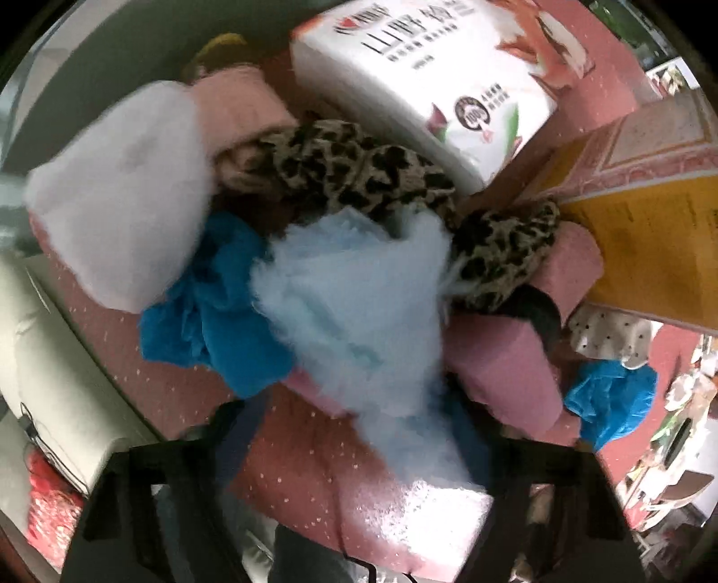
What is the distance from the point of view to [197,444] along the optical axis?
6.1cm

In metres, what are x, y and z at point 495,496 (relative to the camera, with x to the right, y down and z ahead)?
(0.036, 0.048, 0.051)

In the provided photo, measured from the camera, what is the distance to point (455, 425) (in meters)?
0.083

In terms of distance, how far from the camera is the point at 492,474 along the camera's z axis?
0.057 meters

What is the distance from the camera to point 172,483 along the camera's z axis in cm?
4.6

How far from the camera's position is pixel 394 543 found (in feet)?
0.546

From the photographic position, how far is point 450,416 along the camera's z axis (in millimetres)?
85

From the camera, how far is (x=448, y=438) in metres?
0.084

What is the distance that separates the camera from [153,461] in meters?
0.052

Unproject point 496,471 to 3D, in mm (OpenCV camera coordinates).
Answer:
(39, 44, 57)

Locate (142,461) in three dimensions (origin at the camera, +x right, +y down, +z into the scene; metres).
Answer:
(-0.058, 0.043, 0.051)

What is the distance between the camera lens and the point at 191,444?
0.199ft
